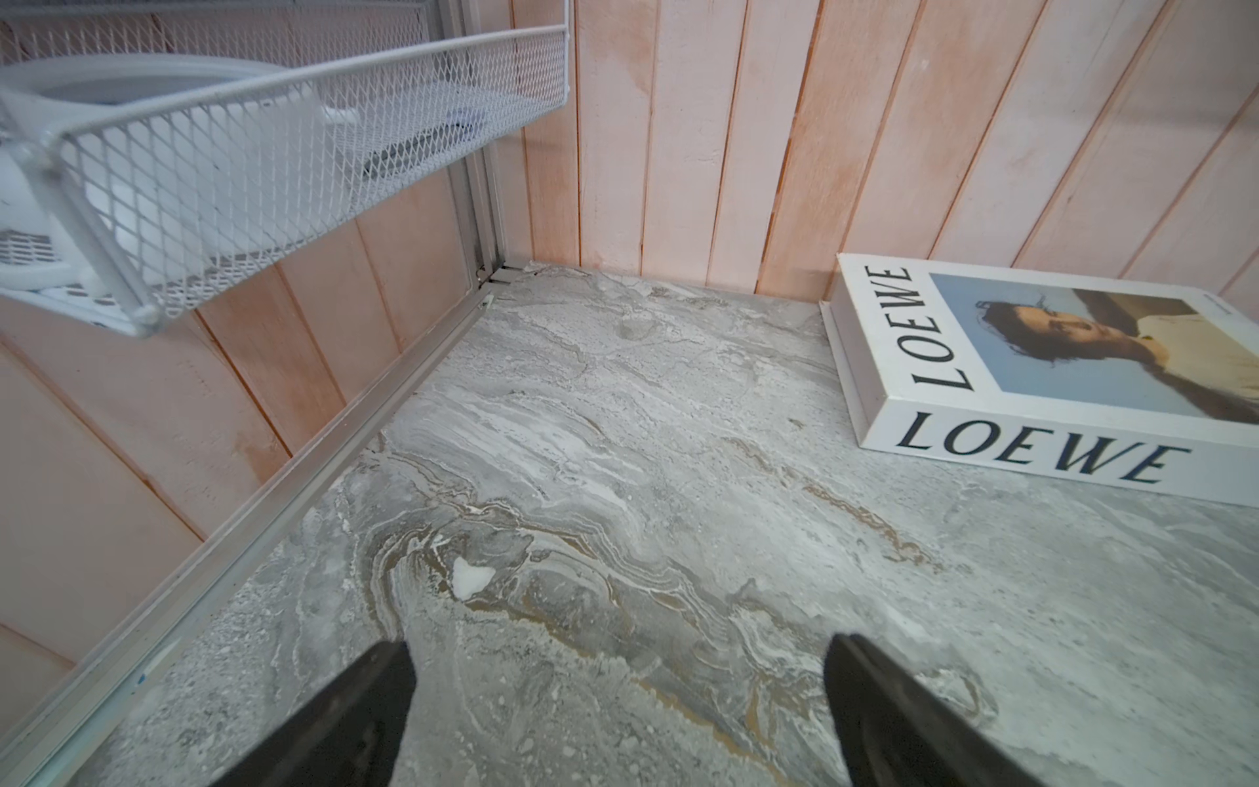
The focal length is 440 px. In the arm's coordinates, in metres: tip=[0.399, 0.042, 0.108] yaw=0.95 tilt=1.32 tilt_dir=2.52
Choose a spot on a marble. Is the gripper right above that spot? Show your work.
Marble: pixel (618, 523)
Going straight down, the gripper lands at: (614, 769)
Error right in the image ≈ 0.001 m
Error up in the image ≈ 0.097 m
Image right, in the arm's axes = (cos(yaw), sin(yaw)) = (cos(0.95), sin(0.95)) = (0.582, 0.813)
Image up, in the arm's axes = (-sin(yaw), cos(yaw)) = (-0.813, 0.582)
Move = error right × image right + error up × image up = 0.001 × (0.582, 0.813) + 0.097 × (-0.813, 0.582) = (-0.078, 0.057) m
Target = tip + move = (0.399, 0.042) + (-0.078, 0.057) = (0.321, 0.099) m
Length of the move = √((-0.078)² + 0.057²) = 0.097 m
Lined up (within 0.02 m)? 0.097 ≥ 0.02, so no
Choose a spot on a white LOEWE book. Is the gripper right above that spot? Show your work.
White LOEWE book: pixel (1082, 378)
Going straight down, the gripper lands at: (614, 769)
Error right in the image ≈ 0.270 m
Error up in the image ≈ 0.164 m
Image right, in the arm's axes = (cos(yaw), sin(yaw)) = (cos(0.95), sin(0.95)) = (0.582, 0.813)
Image up, in the arm's axes = (-sin(yaw), cos(yaw)) = (-0.813, 0.582)
Move = error right × image right + error up × image up = 0.270 × (0.582, 0.813) + 0.164 × (-0.813, 0.582) = (0.024, 0.315) m
Target = tip + move = (0.399, 0.042) + (0.024, 0.315) = (0.423, 0.357) m
Length of the move = √(0.024² + 0.315²) = 0.316 m
Lined up (within 0.02 m)? 0.316 ≥ 0.02, so no
